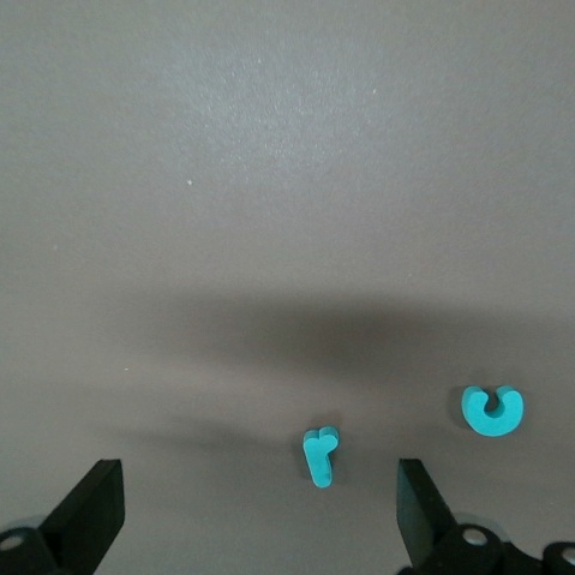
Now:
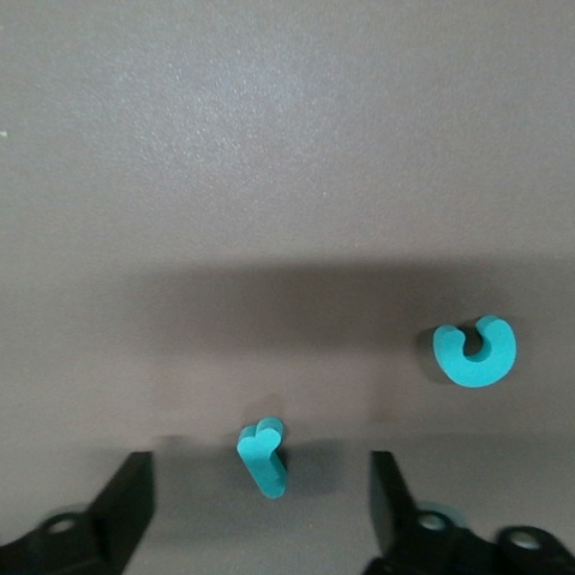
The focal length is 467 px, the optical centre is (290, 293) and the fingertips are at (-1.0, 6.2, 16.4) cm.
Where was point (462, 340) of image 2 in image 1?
[485, 400]
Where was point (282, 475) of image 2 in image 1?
[330, 471]
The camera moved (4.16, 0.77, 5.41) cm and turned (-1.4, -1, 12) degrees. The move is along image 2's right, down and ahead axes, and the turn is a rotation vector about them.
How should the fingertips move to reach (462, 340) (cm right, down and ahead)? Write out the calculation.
Match in image 1: (485, 400)
Lens distortion: small
With the camera's turn undone = (485, 400) rotated by (1.4, 1, -12) degrees = (511, 345)
Parallax in x = 511 − 462 = 49 px
Pixels from centre = 511 − 290 = 221 px
Depth = (focal length × move right − pixels from centre × move ahead) / parallax = (467 × 4.16 − 221 × 5.41) / 49 = (1942.72 − 1195.61) / 49 = 747.11 / 49 = 15.2 cm
Right of the camera = (x − centre x) × depth / focal length = (462 − 290) × 15.2 / 467 = 5.6 cm
Down from the camera = (y − centre y) × depth / focal length = (340 − 293) × 15.2 / 467 = 1.5 cm
From the fingertips = (right, down, depth) − fingertips = (5.6, 1.5, 15.2) − (-1.0, 6.2, 16.4) = (6.6, -4.7, -1.2) cm
Between the fingers? no
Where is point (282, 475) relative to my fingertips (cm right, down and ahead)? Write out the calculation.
Match in image 1: (330, 471)
Lens distortion: small
With the camera's turn undone = (330, 471) rotated by (1.4, 1, -12) degrees = (373, 446)
Parallax in x = 373 − 282 = 91 px
Pixels from centre = 373 − 290 = 83 px
Depth = (focal length × move right − pixels from centre × move ahead) / parallax = (467 × 4.16 − 83 × 5.41) / 91 = (1942.72 − 449.03) / 91 = 1493.69 / 91 = 16.4 cm
Right of the camera = (x − centre x) × depth / focal length = (282 − 290) × 16.4 / 467 = -0.3 cm
Down from the camera = (y − centre y) × depth / focal length = (475 − 293) × 16.4 / 467 = 6.4 cm
From the fingertips = (right, down, depth) − fingertips = (-0.3, 6.4, 16.4) − (-1.0, 6.2, 16.4) = (0.7, 0.2, 0.0) cm
Between the fingers? yes
